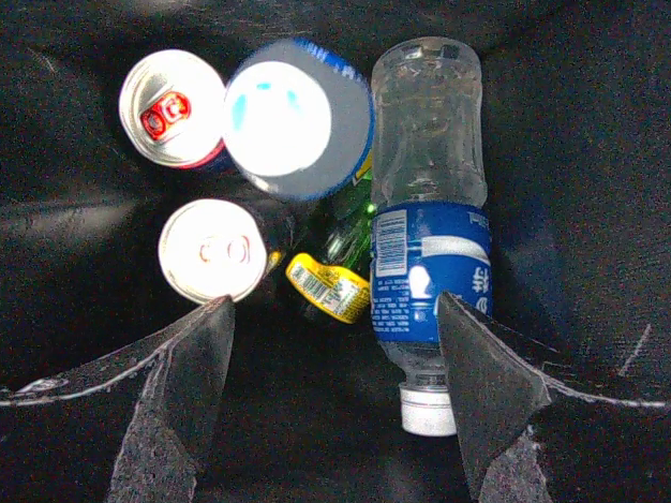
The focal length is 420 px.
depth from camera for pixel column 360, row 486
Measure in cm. From the viewpoint of this photo, pixel column 360, row 486 is 16.4 cm away.
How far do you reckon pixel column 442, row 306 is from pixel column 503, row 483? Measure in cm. A string stretched from pixel column 442, row 306 to pixel column 503, row 483 would measure 6.2 cm.
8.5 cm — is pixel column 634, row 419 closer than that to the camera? yep
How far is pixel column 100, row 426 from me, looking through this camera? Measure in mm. In camera coordinates, pixel column 100, row 426 has a depth of 66 mm.
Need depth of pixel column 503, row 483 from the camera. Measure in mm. Measured from the camera, pixel column 503, row 483 is 89 mm away.
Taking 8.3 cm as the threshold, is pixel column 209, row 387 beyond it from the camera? yep
